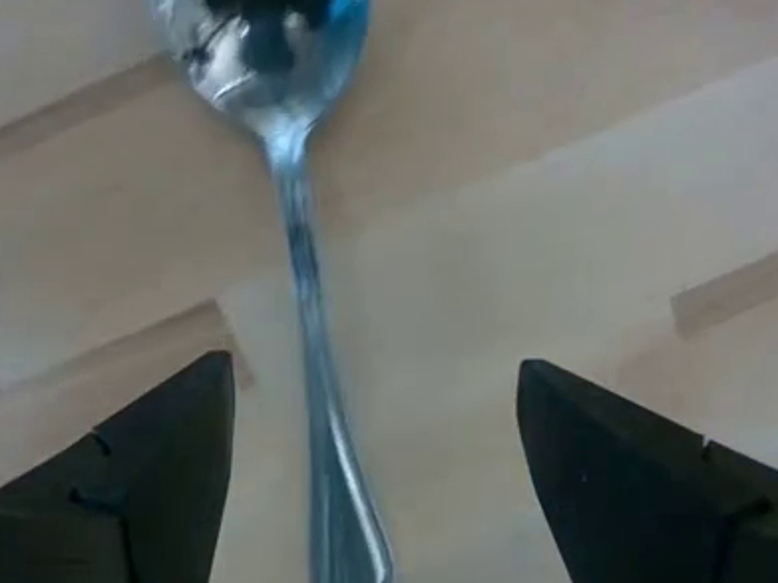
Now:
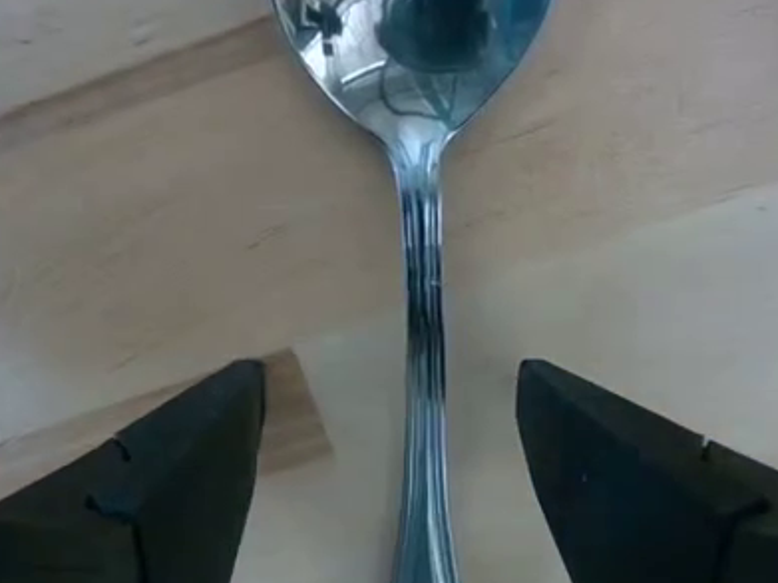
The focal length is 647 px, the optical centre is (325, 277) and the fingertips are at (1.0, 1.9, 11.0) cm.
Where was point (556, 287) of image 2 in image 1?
[410, 236]
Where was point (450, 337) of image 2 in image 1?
[327, 287]
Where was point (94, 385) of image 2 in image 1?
[67, 338]
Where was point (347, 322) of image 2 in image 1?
[252, 272]
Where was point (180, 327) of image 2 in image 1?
[125, 288]
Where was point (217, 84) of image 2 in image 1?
[132, 105]
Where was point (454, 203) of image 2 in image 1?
[321, 179]
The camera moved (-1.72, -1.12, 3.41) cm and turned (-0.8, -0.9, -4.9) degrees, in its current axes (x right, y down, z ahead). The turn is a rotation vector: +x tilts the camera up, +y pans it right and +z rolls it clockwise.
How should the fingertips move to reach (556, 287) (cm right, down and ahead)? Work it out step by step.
Match in image 1: (410, 236)
Lens distortion: small
Corrected for the turn = (410, 236) rotated by (0.8, 0.9, 4.9) degrees = (424, 235)
Parallax in x = 424 - 556 = -132 px
Pixels from centre = 424 - 325 = 99 px
Depth = (focal length * move right - pixels from centre * move ahead) / parallax = (647 * (-1.72) - 99 * 3.41) / (-132) = (-1112.84 - 337.59) / (-132) = -1450.43 / (-132) = 11.0 cm
Right of the camera = (x - centre x) * depth / focal length = (556 - 325) * 11.0 / 647 = 3.9 cm
Down from the camera = (y - centre y) * depth / focal length = (287 - 277) * 11.0 / 647 = 0.2 cm
From the fingertips = (right, down, depth) - fingertips = (3.9, 0.2, 11.0) - (1.0, 1.9, 11.0) = (2.9, -1.7, 0.0) cm
Between the fingers? maybe
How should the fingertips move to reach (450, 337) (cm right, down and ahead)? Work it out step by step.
Match in image 1: (327, 287)
Lens distortion: small
Corrected for the turn = (327, 287) rotated by (0.8, 0.9, 4.9) degrees = (337, 279)
Parallax in x = 337 - 450 = -113 px
Pixels from centre = 337 - 325 = 12 px
Depth = (focal length * move right - pixels from centre * move ahead) / parallax = (647 * (-1.72) - 12 * 3.41) / (-113) = (-1112.84 - 40.92) / (-113) = -1153.76 / (-113) = 10.2 cm
Right of the camera = (x - centre x) * depth / focal length = (450 - 325) * 10.2 / 647 = 2.0 cm
Down from the camera = (y - centre y) * depth / focal length = (337 - 277) * 10.2 / 647 = 0.9 cm
From the fingertips = (right, down, depth) - fingertips = (2.0, 0.9, 10.2) - (1.0, 1.9, 11.0) = (1.0, -1.0, -0.8) cm
Between the fingers? maybe
